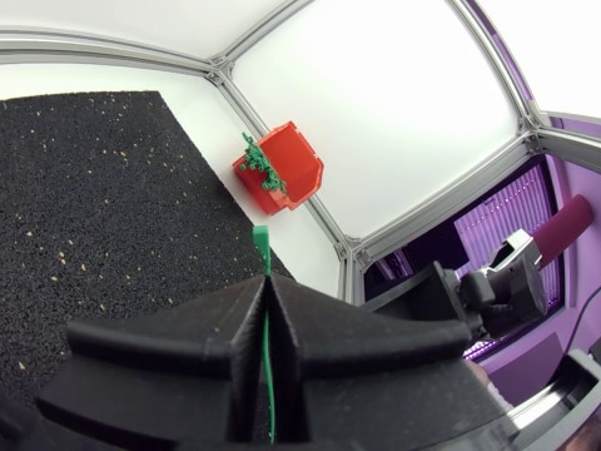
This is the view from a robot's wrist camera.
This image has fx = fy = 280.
In this image, the depth of pixel (108, 46) is roughly 31.0 cm.
Pixel (185, 28) and pixel (213, 213) are 43.7 cm apart.
Relative to the camera, pixel (103, 74) sits at a depth of 32.5 cm.
Pixel (103, 74) and pixel (108, 46) are 4.9 cm apart.
The depth of pixel (185, 28) exceeds that of pixel (172, 254) by 18.0 cm.
Of pixel (188, 128) and pixel (213, 213), nearest the camera position is pixel (213, 213).
The actual distance between pixel (172, 254) and pixel (188, 128) is close to 29.5 cm.
Pixel (164, 214) sits 31.5 cm from the camera.
